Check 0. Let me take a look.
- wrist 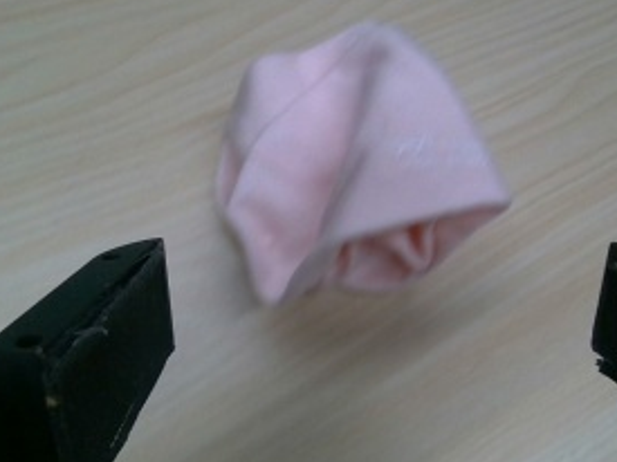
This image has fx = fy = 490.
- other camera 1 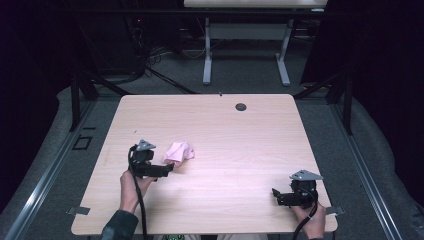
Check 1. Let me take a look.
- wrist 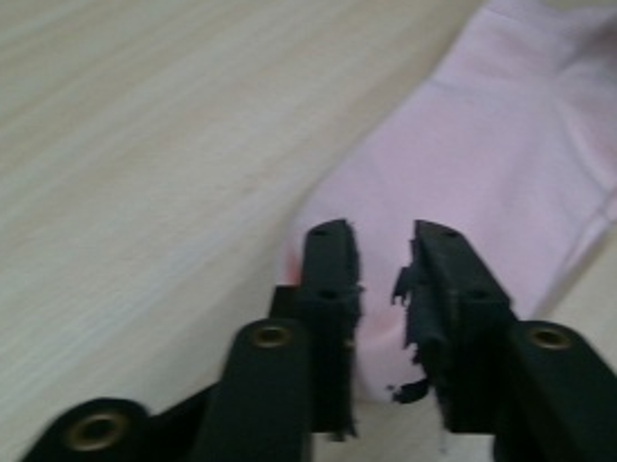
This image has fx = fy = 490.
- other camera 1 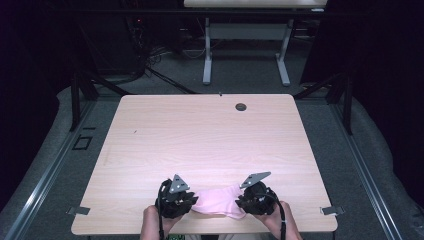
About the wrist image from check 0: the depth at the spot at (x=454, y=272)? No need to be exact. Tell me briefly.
Approximately 180 mm.
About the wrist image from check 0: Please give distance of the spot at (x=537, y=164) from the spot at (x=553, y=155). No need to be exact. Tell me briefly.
Around 10 mm, point to point.
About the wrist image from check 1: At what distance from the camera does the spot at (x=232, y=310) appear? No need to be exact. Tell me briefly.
156 mm or so.
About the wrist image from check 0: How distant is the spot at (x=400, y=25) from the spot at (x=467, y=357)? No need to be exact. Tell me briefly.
Just about 164 mm.
